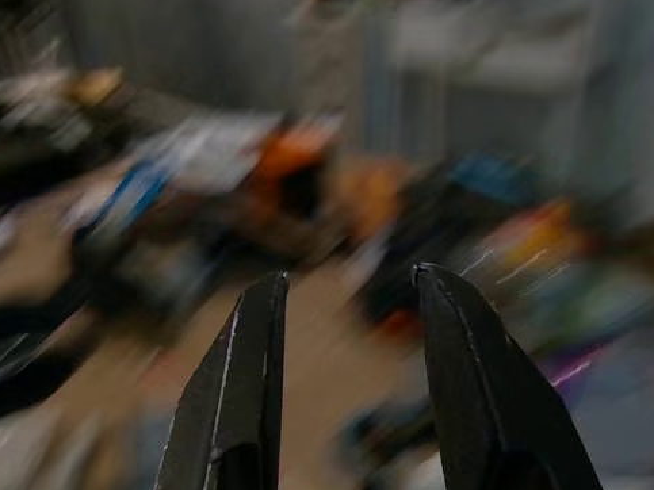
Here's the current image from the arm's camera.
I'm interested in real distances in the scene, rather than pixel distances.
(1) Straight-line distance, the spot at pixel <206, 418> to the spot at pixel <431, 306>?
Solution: It's about 4.5 centimeters.
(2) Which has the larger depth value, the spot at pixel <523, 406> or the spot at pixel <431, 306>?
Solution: That's the spot at pixel <431, 306>.
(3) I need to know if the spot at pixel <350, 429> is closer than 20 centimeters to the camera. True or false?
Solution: false
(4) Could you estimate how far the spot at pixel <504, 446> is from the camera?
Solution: It's about 6.7 centimeters away.
